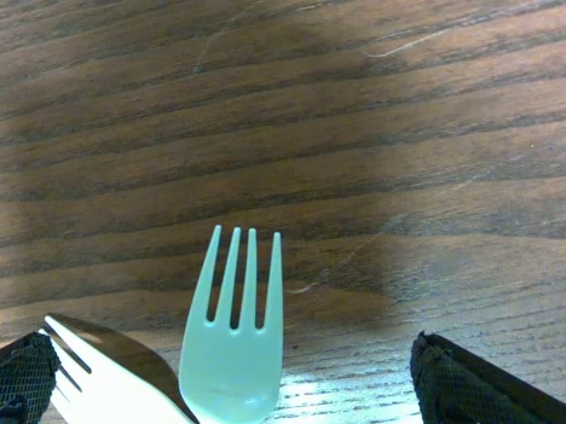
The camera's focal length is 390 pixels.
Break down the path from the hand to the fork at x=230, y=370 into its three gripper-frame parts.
0.1 cm right, 1.4 cm down and 0.9 cm forward, relative to the hand.
